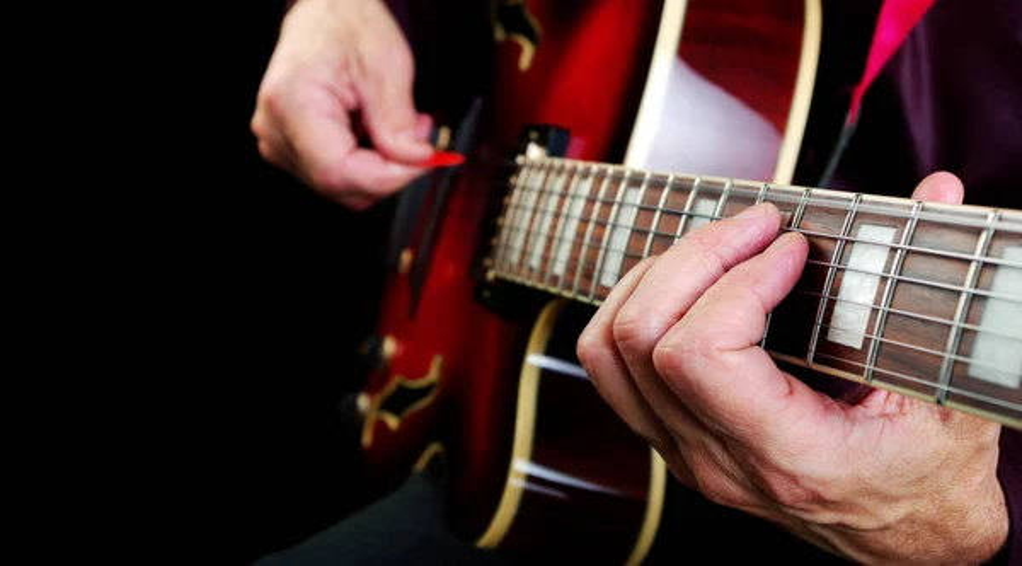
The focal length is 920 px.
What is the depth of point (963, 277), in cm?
26.7
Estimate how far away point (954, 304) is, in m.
0.268
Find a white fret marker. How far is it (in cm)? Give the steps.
Location: (861, 285)
Edge pixels: (842, 343), (878, 227)
Size in the image = sqrt((878 - 842)**2 + (343 - 227)**2) = 121 px
Actual size ~ 3.8 cm
Distance from the camera = focal length * actual size / size in the image = 920 * 3.8 / 121 = 28.9 cm
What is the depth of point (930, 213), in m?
0.276
